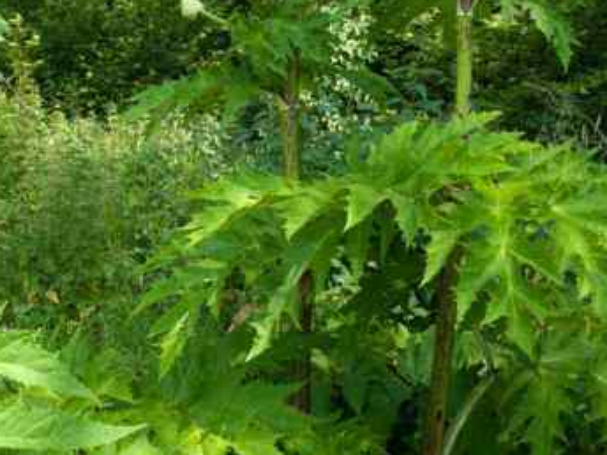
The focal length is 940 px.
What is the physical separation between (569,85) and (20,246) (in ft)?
15.0

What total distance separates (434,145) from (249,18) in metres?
0.68

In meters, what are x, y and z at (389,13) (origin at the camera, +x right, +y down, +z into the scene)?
(0.21, -0.54, 2.36)

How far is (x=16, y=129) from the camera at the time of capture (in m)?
5.42

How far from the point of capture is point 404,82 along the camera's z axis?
8218 mm

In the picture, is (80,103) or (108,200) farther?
(80,103)

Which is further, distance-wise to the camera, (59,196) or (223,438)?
(59,196)

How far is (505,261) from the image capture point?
5.25 feet

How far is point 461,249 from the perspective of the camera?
1.92 m

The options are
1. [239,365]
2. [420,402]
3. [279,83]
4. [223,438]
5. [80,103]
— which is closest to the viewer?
[223,438]

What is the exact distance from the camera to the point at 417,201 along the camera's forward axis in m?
1.68

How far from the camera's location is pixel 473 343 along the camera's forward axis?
7.63 ft

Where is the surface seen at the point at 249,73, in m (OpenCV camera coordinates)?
(-0.13, -0.37, 2.26)

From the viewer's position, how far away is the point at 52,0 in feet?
35.7

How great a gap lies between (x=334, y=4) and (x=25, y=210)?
2855 mm

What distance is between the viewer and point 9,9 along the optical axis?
11.4 m

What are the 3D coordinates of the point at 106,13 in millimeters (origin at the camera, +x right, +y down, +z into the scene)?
(-2328, -2544, 10822)

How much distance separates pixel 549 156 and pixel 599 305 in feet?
0.99

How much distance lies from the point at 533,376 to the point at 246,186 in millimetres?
767

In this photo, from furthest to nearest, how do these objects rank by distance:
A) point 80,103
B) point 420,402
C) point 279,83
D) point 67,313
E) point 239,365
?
1. point 80,103
2. point 67,313
3. point 420,402
4. point 279,83
5. point 239,365

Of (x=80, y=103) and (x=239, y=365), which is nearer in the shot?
(x=239, y=365)

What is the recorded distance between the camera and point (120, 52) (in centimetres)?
1052

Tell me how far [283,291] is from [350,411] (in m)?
1.05
